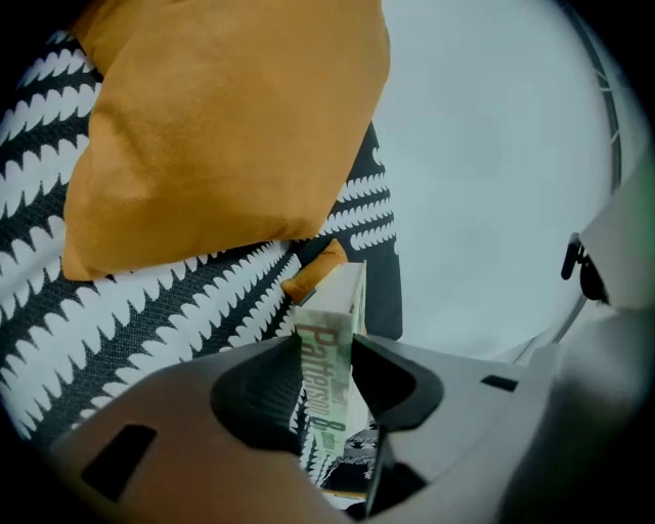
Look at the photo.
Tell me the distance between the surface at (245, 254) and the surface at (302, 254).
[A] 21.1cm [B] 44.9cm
[A]
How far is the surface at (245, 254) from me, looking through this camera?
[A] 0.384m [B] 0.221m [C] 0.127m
[B]
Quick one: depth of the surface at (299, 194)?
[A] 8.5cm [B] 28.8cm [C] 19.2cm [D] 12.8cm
[C]
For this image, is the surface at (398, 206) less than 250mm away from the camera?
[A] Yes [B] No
[B]
